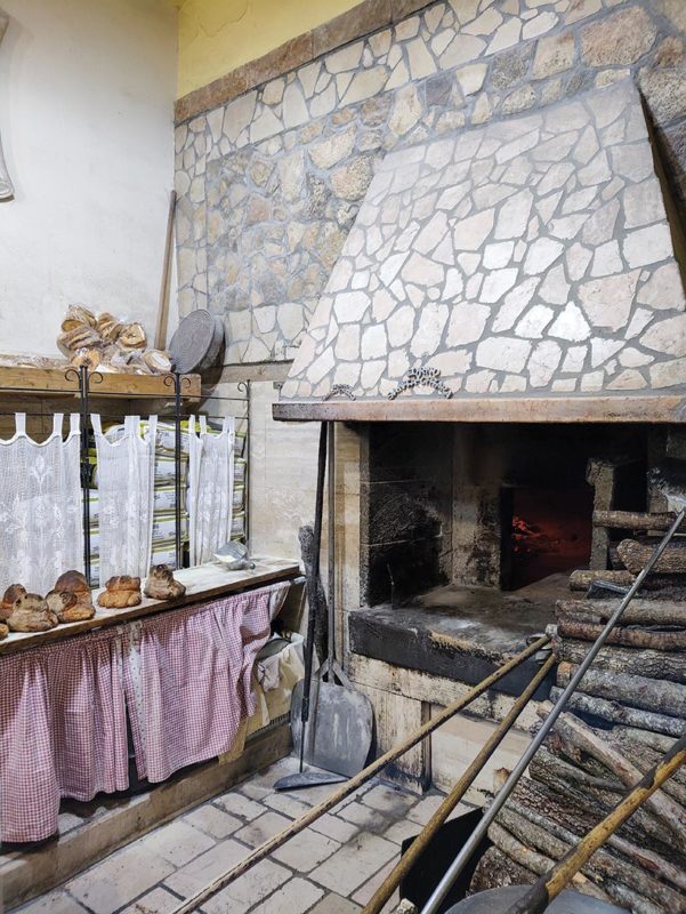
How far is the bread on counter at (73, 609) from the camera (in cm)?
334.4
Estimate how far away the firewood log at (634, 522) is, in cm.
307.2
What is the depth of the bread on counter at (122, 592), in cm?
360.7
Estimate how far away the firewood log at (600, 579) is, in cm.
307.4
